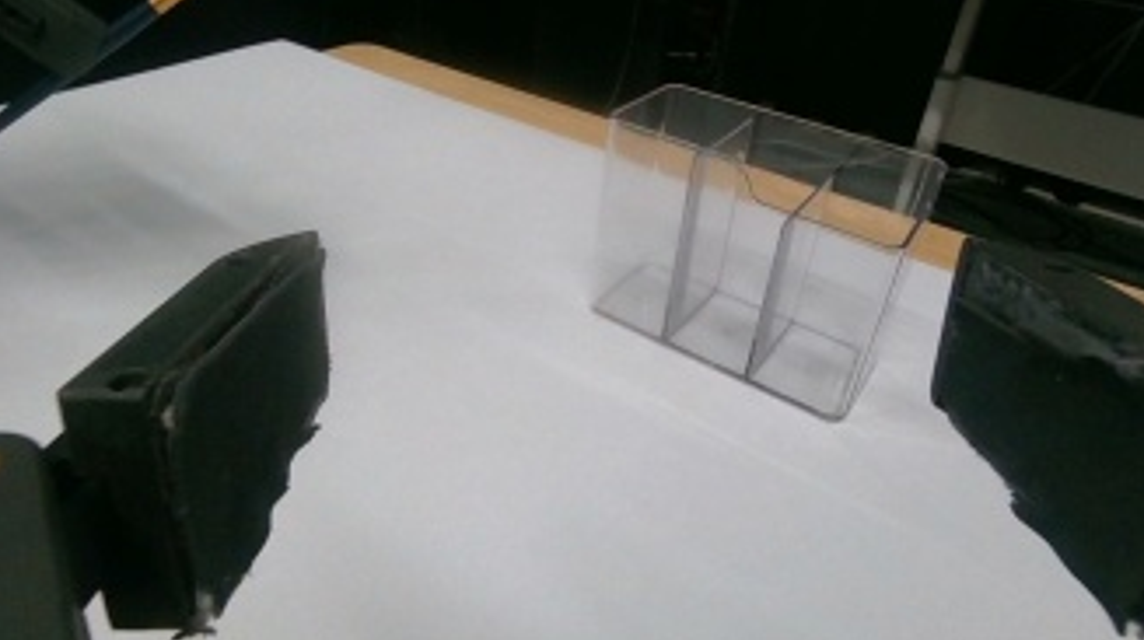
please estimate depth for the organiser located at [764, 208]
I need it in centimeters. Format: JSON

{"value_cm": 29.5}

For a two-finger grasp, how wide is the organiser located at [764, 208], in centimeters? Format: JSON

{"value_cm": 12.5}

